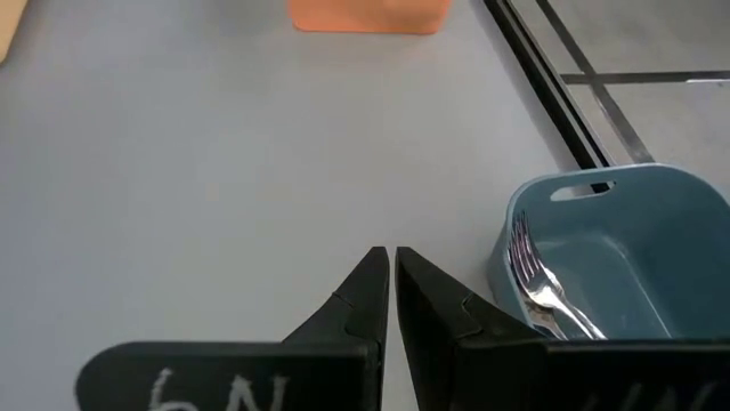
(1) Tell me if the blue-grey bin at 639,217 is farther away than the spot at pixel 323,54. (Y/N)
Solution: N
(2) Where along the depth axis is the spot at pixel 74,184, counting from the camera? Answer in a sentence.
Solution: From the lens, the spot at pixel 74,184 is about 286 millimetres away.
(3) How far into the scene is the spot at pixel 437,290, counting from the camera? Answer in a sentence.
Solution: The depth of the spot at pixel 437,290 is 77 millimetres.
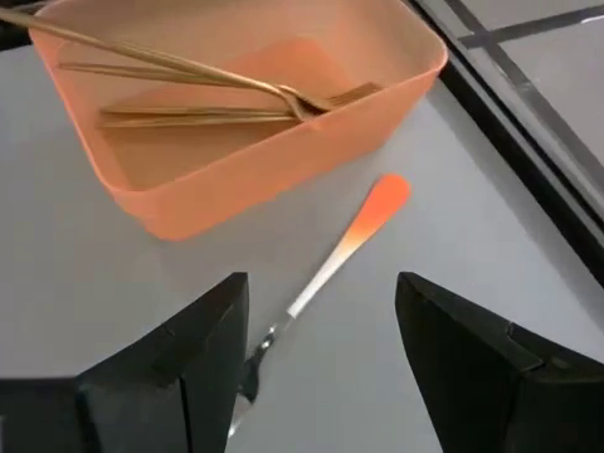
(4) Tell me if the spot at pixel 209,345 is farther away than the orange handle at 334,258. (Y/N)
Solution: N
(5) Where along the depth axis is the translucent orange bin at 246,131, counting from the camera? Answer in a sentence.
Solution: From the lens, the translucent orange bin at 246,131 is about 246 millimetres away.
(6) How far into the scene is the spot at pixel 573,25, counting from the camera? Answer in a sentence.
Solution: The depth of the spot at pixel 573,25 is 1486 millimetres.
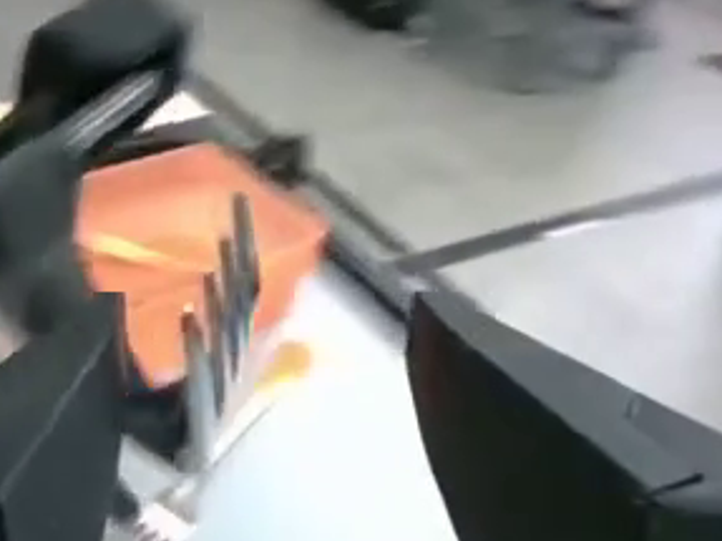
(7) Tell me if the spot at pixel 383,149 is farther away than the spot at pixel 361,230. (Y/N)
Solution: Y
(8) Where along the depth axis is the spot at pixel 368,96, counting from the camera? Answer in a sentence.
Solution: From the lens, the spot at pixel 368,96 is about 2937 millimetres away.
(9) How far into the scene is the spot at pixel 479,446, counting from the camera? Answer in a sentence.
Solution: The depth of the spot at pixel 479,446 is 93 millimetres.
